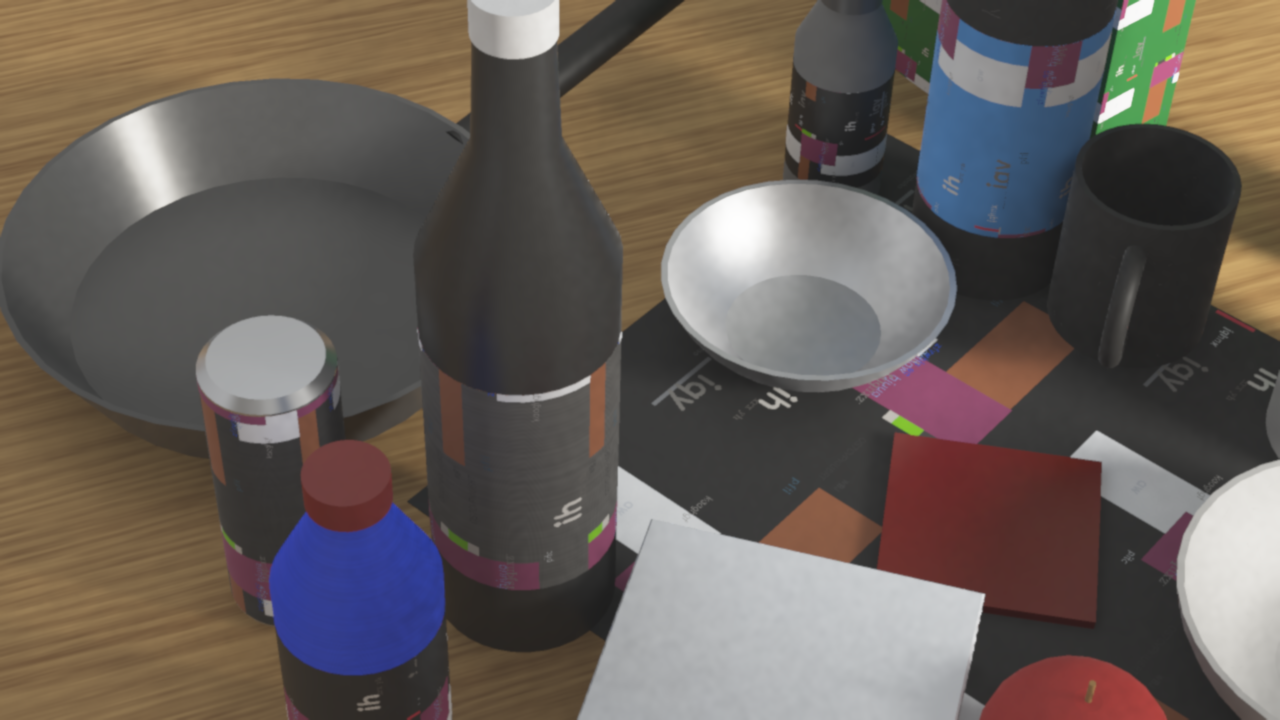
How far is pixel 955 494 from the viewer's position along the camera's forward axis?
987 mm

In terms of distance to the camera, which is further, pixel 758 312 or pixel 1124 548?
pixel 758 312

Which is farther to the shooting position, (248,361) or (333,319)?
(333,319)

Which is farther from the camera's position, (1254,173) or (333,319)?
(1254,173)

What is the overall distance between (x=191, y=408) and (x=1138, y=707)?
43.7cm

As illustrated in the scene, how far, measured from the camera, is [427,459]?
2.903ft

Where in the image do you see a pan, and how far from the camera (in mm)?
[244,237], 1097 mm

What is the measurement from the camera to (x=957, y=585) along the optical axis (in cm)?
95.1

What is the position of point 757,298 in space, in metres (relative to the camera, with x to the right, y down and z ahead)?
(0.056, -0.029, 1.074)

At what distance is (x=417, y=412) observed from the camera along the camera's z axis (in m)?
1.02

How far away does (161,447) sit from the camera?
3.292 ft

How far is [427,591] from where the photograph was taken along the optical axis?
78.6 cm

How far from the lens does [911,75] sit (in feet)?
3.93

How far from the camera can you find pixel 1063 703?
2.724 feet

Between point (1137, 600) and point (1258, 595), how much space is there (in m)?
0.05

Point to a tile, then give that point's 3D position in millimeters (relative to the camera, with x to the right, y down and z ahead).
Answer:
(996, 526), at (153, 71, 975)

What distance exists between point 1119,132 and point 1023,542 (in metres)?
0.20

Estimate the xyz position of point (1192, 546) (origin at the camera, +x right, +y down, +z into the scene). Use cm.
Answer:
(22.3, 7.5, 91.9)

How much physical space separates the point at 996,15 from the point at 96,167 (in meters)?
0.43
